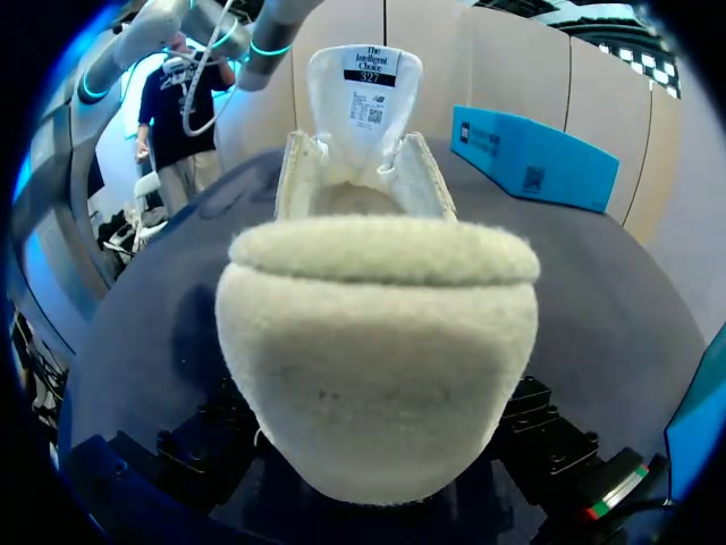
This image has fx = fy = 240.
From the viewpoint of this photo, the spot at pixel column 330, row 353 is 0.040 metres away.
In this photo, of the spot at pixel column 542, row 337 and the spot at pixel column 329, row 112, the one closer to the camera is the spot at pixel column 329, row 112.
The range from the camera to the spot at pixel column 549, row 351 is 0.137 metres.
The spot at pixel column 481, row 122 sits 0.398 metres from the camera.
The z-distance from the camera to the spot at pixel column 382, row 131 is 0.121 metres.
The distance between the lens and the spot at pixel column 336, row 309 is 0.040 metres.
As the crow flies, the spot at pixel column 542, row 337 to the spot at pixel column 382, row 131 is 0.181 metres.
